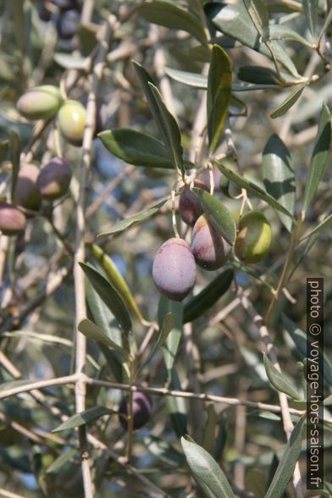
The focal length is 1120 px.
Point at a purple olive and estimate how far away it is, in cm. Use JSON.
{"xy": [174, 269], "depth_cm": 37.4}
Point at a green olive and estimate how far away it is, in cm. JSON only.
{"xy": [253, 237], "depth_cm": 40.9}
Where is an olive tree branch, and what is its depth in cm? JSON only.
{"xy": [80, 241], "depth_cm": 44.1}
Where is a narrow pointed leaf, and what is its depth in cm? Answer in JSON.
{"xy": [163, 118], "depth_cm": 39.0}
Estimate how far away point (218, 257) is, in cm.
38.1
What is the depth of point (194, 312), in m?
0.467
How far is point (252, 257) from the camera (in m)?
0.411
